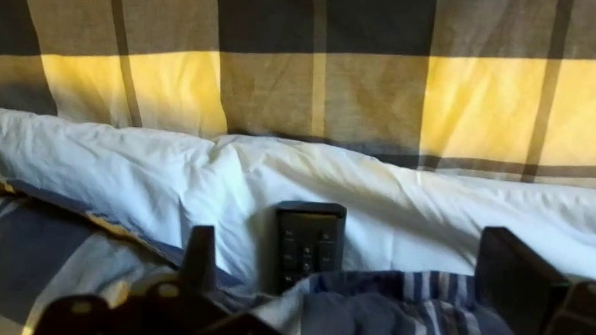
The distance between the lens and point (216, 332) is nine centimetres.
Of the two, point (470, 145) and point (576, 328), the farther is point (470, 145).
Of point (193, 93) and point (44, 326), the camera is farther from point (193, 93).
